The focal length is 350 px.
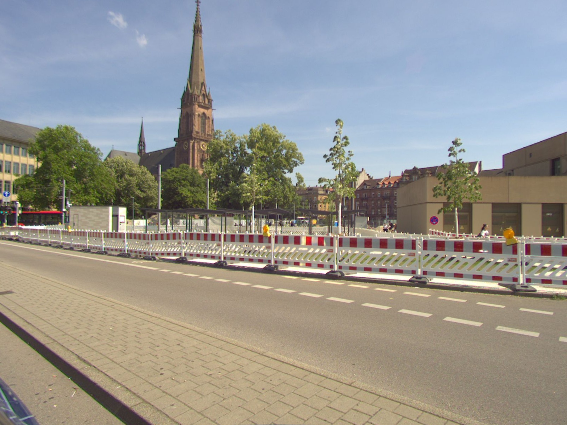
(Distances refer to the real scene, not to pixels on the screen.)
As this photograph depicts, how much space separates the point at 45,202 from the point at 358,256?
7065cm

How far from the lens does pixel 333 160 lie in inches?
592

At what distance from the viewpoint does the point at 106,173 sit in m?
78.1

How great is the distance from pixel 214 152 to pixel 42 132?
3598 cm

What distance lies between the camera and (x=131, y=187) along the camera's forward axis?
256 ft

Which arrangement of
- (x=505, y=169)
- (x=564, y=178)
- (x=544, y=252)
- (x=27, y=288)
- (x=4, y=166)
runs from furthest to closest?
(x=4, y=166)
(x=505, y=169)
(x=564, y=178)
(x=544, y=252)
(x=27, y=288)

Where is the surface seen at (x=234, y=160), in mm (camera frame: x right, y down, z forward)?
(-10831, -11191, 78417)

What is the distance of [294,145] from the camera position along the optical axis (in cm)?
7133

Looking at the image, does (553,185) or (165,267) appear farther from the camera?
(553,185)

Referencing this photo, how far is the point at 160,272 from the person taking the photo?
10957mm

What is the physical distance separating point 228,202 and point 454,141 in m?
58.5

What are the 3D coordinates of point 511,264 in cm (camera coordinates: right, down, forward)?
(964, 216, 1513)

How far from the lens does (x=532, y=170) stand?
1075 inches

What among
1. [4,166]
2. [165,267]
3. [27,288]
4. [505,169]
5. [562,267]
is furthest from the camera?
[4,166]

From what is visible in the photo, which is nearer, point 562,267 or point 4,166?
point 562,267

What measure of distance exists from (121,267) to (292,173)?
59.2 m

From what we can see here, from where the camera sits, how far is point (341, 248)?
32.3ft

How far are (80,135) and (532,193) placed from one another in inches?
3090

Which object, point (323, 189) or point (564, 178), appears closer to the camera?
point (323, 189)

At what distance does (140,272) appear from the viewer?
10.8 meters

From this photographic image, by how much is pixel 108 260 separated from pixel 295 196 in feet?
195

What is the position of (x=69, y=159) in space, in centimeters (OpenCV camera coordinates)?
(-4236, -1010, 6919)

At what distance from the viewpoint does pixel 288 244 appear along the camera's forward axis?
10.6 meters
